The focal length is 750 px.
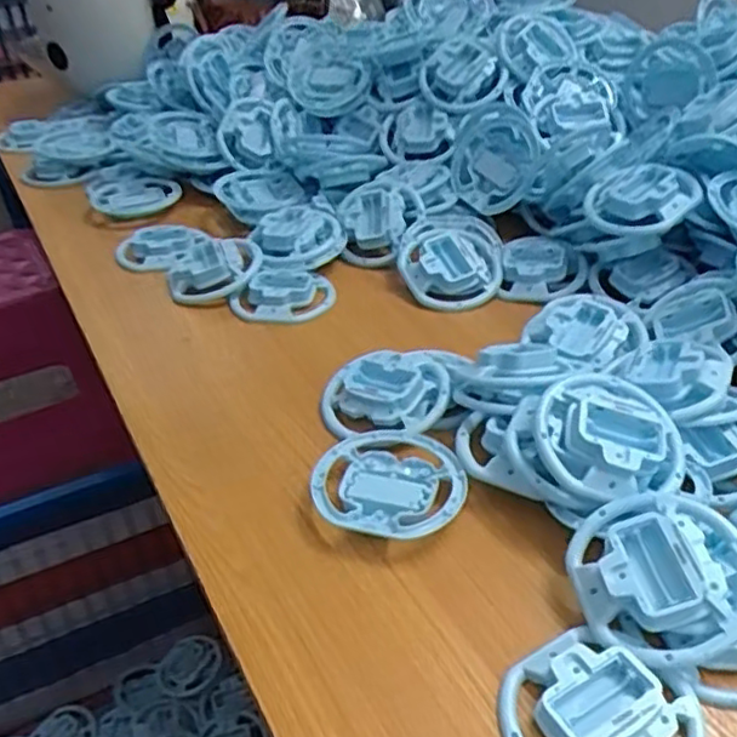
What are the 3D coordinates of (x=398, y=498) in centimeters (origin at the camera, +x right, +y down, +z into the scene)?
(2.1, 9.0, 51.6)

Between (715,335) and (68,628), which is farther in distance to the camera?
(68,628)

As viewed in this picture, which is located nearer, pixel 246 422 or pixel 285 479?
pixel 285 479

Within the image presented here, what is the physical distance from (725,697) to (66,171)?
98.0cm

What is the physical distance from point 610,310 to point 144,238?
0.50 meters

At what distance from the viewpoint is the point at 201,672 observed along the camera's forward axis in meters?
1.14

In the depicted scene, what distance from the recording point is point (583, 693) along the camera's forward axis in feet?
1.28

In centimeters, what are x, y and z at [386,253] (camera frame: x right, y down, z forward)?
(1.9, -12.2, 80.9)

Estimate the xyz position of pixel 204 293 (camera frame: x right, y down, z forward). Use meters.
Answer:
(-0.164, -0.074, 0.758)

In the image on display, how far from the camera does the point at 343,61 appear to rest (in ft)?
3.25

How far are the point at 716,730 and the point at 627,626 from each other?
0.07m

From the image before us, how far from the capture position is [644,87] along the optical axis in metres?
0.82

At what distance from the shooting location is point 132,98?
114.3 centimetres

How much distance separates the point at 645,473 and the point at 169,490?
1.092ft

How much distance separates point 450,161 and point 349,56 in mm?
230

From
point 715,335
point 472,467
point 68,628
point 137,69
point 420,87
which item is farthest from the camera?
point 137,69

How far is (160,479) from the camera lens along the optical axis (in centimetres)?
55.7

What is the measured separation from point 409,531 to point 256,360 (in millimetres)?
255

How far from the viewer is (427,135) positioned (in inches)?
35.11

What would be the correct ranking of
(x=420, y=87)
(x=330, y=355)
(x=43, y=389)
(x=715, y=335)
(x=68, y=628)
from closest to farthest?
(x=715, y=335), (x=330, y=355), (x=420, y=87), (x=68, y=628), (x=43, y=389)

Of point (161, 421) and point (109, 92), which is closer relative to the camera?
point (161, 421)

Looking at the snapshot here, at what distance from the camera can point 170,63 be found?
1.10 meters

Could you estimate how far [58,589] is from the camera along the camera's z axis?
3.358 ft
